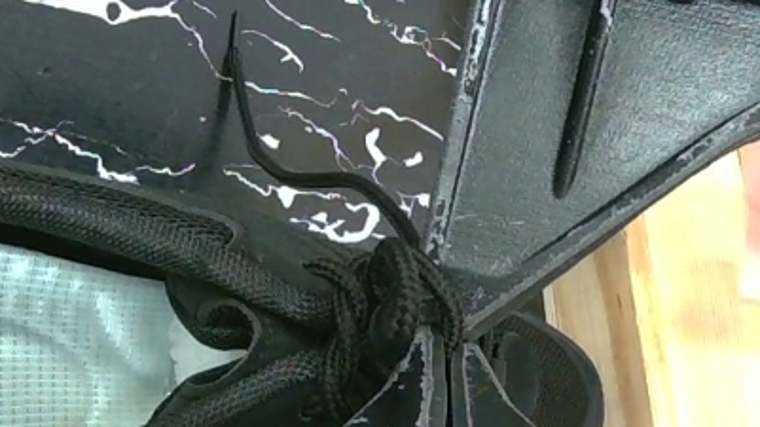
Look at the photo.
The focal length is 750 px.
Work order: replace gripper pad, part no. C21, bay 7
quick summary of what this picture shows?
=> A close-up of a black lace and dark mesh material by a scuffed black gripper, with a black-and-white marbled surface behind and pale wood at the right.
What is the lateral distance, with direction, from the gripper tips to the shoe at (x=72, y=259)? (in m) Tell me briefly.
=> 0.086 meters left.
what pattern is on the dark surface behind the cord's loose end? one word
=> Marble
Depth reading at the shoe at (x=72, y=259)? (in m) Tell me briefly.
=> 0.170 meters, roughly.
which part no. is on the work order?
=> Part no. C21
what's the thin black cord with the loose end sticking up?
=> It looks like a shoelace.
